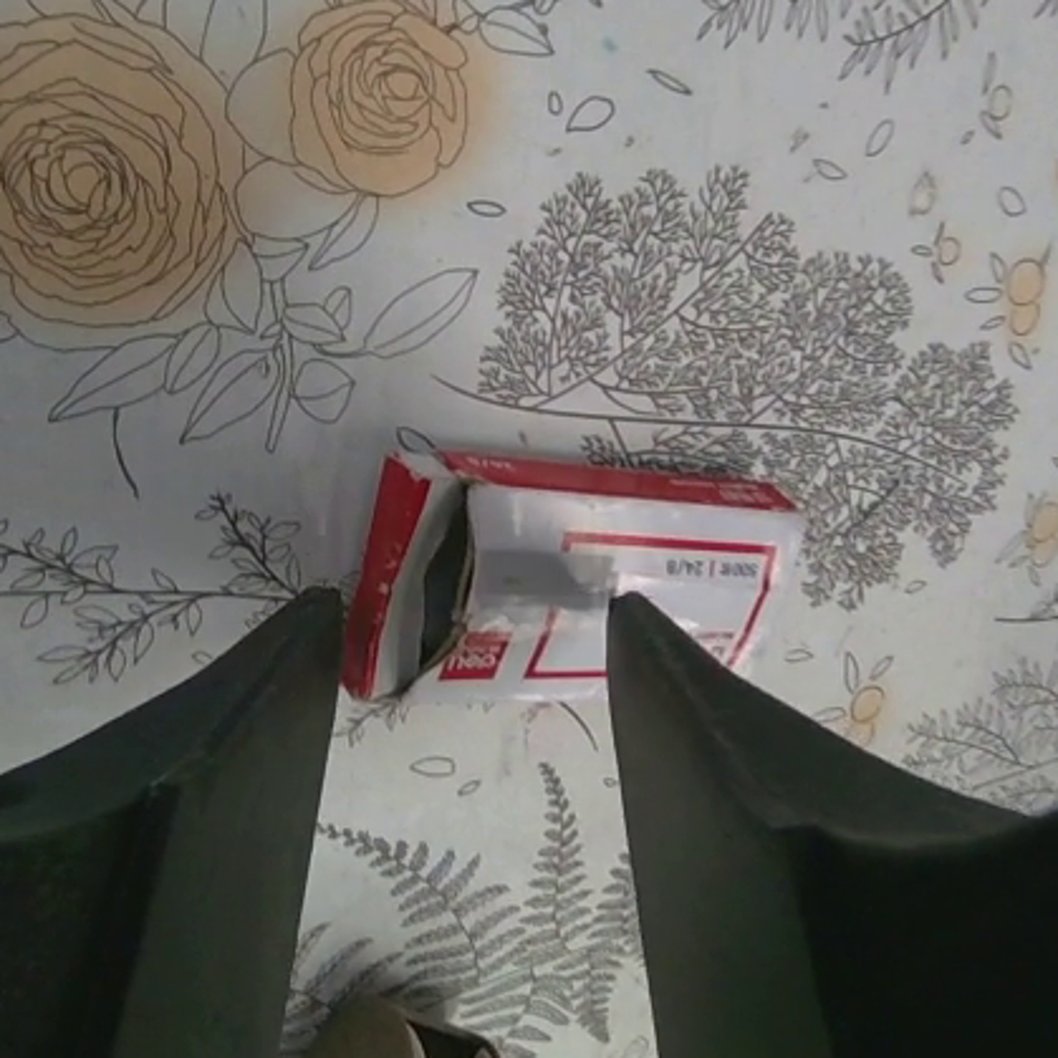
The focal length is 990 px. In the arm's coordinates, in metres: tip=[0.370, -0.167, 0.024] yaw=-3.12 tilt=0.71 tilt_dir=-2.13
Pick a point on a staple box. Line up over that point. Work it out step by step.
Staple box: at (576, 582)
Going straight down, the gripper lands at: (467, 610)
Gap right in the picture ≈ 0.017 m
Gap up in the picture ≈ 0.003 m
Picture right, in the arm's axes = (cos(yaw), sin(yaw)) = (cos(-3.12), sin(-3.12)) = (-1.000, -0.022)
Picture up, in the arm's axes = (-sin(yaw), cos(yaw)) = (0.022, -1.000)
Move = gap right · picture right + gap up · picture up = 0.017 · (-1.000, -0.022) + 0.003 · (0.022, -1.000) = (-0.017, -0.003) m
Target = tip + move = (0.370, -0.167) + (-0.017, -0.003) = (0.353, -0.170) m
Distance to move = √((-0.017)² + (-0.003)²) = 0.017 m
Lined up to begin with (within 0.02 m)? 0.017 < 0.02, so yes
